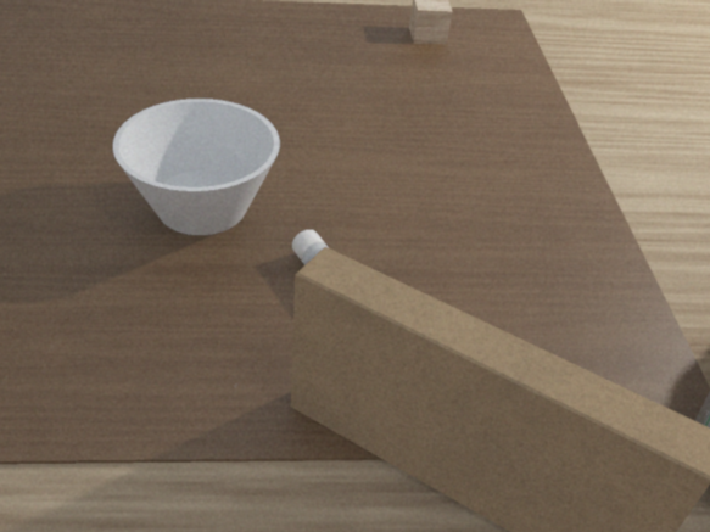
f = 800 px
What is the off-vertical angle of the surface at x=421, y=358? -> 0 deg
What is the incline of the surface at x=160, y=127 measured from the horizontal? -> 67 deg
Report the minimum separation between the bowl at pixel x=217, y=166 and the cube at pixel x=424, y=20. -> 19.7 cm
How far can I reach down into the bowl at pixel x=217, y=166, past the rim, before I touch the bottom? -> 3.3 cm
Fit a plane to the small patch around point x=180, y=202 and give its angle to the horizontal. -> 67 deg
